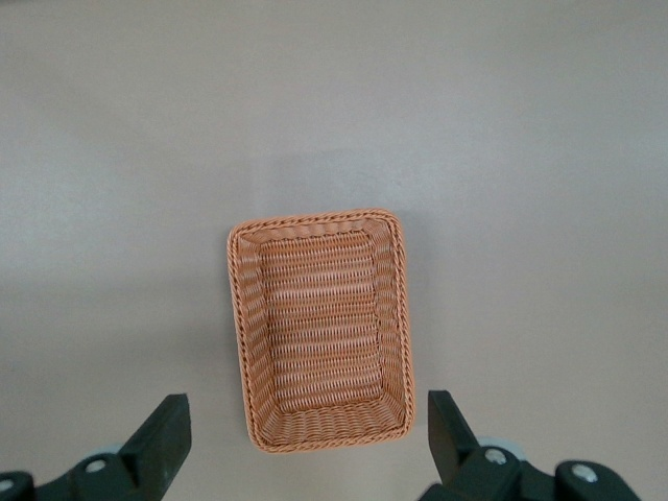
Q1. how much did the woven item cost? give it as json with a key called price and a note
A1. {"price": null, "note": "can't tell the price from the photo"}

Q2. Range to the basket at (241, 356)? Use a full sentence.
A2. The distance from the camera to the basket at (241, 356) is 57.7 cm.

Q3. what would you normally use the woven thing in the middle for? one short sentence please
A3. it's normally used for holding or serving things like bread, fruit or small items.

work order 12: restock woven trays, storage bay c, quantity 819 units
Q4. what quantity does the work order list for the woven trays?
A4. 819 units

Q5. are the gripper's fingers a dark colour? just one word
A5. yes

